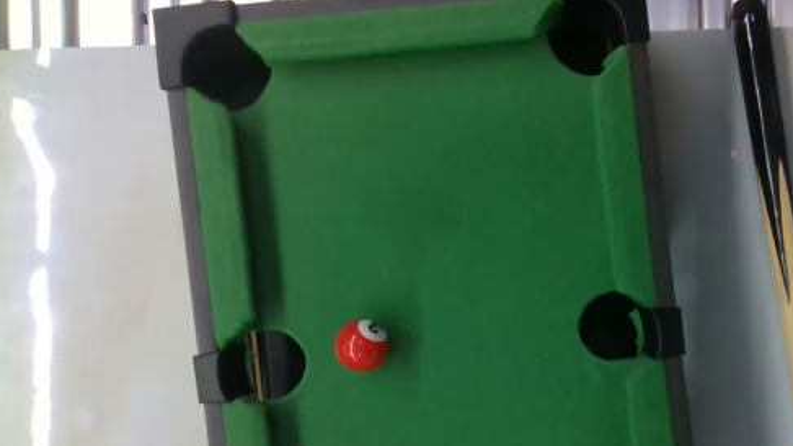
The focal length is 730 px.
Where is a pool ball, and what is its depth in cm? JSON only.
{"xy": [363, 348], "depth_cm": 34.6}
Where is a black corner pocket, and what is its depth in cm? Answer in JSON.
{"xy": [225, 71], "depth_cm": 36.4}
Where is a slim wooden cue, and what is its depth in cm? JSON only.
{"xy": [751, 25], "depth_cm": 41.0}
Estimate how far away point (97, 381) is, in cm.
41.7
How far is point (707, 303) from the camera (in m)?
0.42
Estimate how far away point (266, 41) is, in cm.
34.9
